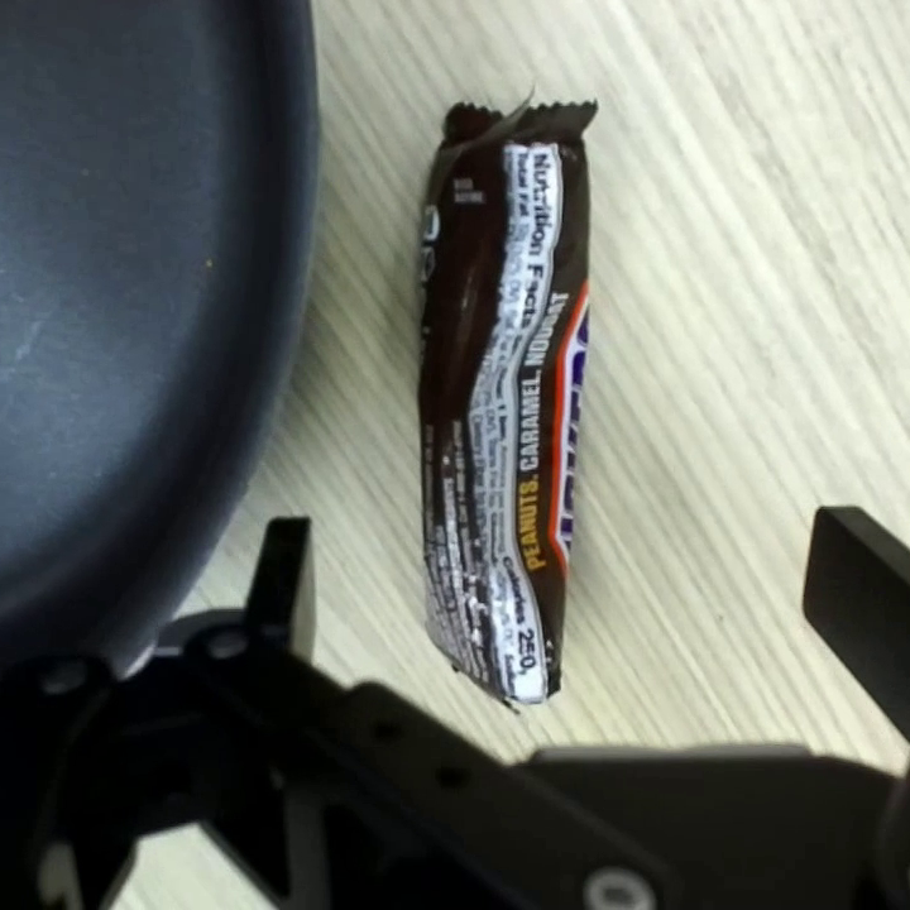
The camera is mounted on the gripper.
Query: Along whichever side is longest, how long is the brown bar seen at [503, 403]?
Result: Around 11.7 cm long.
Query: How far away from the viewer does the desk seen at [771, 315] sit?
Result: Maybe 19.9 cm.
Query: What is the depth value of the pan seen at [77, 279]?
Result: The depth is 20.6 cm.
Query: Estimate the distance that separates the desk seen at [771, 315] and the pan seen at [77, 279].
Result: Just about 15.2 cm.
